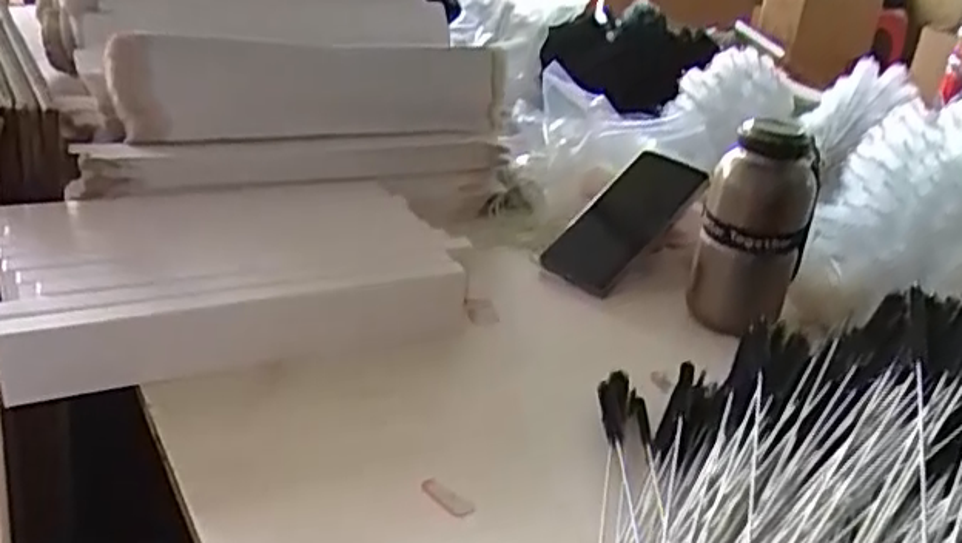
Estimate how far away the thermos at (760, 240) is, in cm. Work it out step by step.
Edges: (780, 119), (726, 334)
Real size across the line of sight ≈ 17.7 cm
Size in the image = √((780 − 726)² + (334 − 119)²) = 222 px
Focal length ≈ 870 px
Depth = focal length × real size / size in the image = 870 × 17.7 / 222 = 69.4 cm
